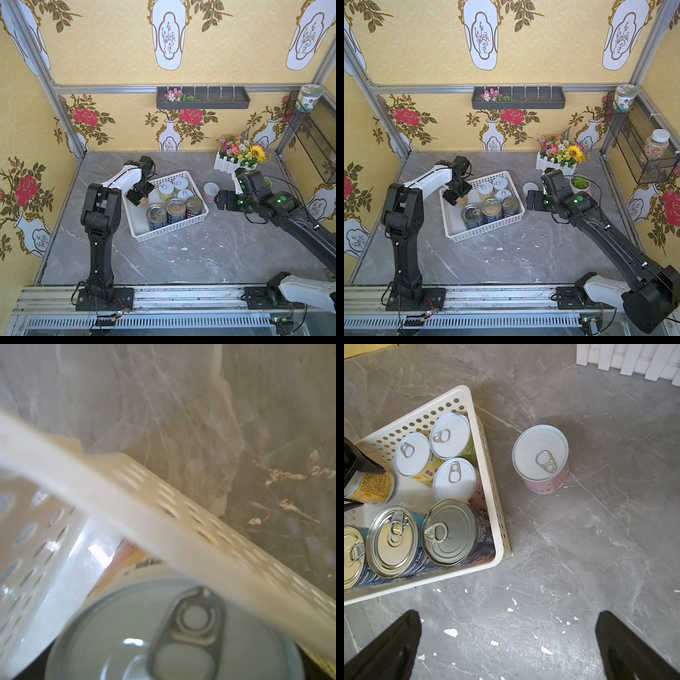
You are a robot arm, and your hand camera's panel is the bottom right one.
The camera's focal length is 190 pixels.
> gripper-frame offset to the pink can at 541,460?
(1) 5.0 cm to the left, 3.4 cm up and 19.4 cm forward
(2) 5.0 cm to the right, 3.4 cm up and 19.4 cm forward
(3) 5.0 cm to the left, 3.4 cm down and 19.4 cm forward
(4) 5.0 cm to the right, 3.4 cm down and 19.4 cm forward
(2) 5.0 cm to the right, 3.4 cm up and 19.4 cm forward
> can u tell if the pale yellow can at 374,487 is left or right of gripper
(1) left
(2) right
(1) left
> In the direction the gripper is pointing, how far off is the pale yellow can at 374,487?
(1) 40.3 cm
(2) 27.2 cm
(3) 18.3 cm
(4) 12.4 cm
(2) 27.2 cm
> What side-to-side motion aligns the claw with the white perforated basket at 407,495?
(1) 19.9 cm to the right
(2) 19.9 cm to the left
(2) 19.9 cm to the left
> find the forward offset of the white perforated basket at 407,495 from the fingertips along the tool axis
(1) 11.6 cm
(2) 18.6 cm
(3) 29.9 cm
(3) 29.9 cm
